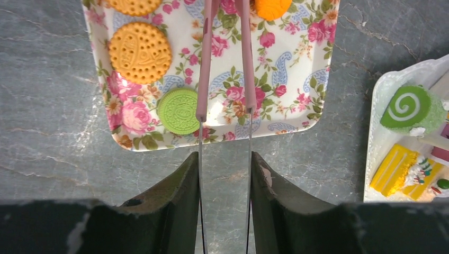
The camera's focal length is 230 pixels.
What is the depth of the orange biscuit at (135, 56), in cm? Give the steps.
True size ≈ 4.6 cm
Edge pixels: (120, 72), (161, 32)
Size in pixels = √((161 - 120)² + (72 - 32)²) = 57 px
Depth = focal length × true size / size in pixels = 230 × 4.6 / 57 = 18.6 cm
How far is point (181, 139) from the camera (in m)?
0.220
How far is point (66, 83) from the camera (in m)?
0.187
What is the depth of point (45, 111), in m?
0.190
